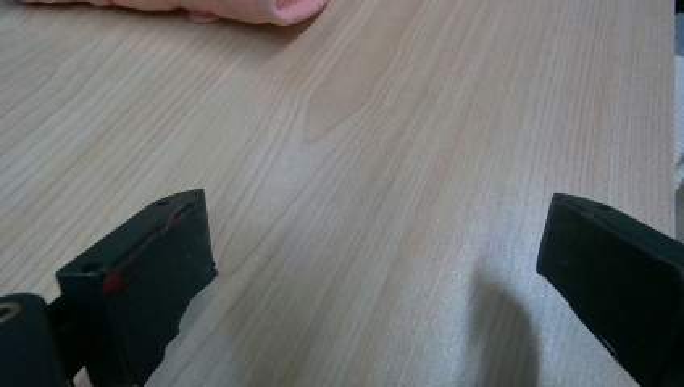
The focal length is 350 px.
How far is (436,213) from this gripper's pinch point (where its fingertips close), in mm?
23

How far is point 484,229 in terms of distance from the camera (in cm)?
11.5

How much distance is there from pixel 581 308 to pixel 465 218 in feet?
0.151

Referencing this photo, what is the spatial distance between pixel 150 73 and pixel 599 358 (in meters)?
0.199

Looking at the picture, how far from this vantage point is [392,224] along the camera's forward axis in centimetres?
11.6

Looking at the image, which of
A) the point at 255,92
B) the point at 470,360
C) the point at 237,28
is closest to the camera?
the point at 470,360

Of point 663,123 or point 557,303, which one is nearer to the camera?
point 557,303

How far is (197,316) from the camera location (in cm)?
10.3

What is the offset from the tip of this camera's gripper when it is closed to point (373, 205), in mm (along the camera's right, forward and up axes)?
(1, 7, 3)

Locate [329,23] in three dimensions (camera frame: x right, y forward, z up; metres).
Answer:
(-0.006, 0.176, 0.086)

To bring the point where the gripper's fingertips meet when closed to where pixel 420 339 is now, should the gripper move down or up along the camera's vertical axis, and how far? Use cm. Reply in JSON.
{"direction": "down", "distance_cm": 3.3}

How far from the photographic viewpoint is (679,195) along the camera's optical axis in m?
0.120

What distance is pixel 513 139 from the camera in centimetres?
13.4

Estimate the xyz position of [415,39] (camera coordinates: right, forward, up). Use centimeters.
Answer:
(3.5, 16.8, 7.4)

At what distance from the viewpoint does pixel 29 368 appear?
50 mm

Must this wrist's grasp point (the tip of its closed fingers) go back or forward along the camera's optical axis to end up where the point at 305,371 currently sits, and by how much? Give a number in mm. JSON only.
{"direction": "back", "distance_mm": 19}

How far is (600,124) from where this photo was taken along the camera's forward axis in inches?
5.38

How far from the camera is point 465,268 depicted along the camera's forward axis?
0.108 meters

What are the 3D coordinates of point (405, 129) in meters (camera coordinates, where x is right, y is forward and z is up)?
(0.025, 0.138, 0.025)

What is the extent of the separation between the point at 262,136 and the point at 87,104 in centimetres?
8.2

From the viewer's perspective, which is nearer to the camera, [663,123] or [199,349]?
[199,349]

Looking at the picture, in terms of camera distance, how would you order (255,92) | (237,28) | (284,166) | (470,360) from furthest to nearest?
1. (237,28)
2. (255,92)
3. (284,166)
4. (470,360)

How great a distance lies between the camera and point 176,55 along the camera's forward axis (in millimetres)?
167

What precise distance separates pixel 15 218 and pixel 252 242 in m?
0.086

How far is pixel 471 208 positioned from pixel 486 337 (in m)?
0.041

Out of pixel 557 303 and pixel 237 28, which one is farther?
pixel 237 28

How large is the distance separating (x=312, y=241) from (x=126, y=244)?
0.058 meters
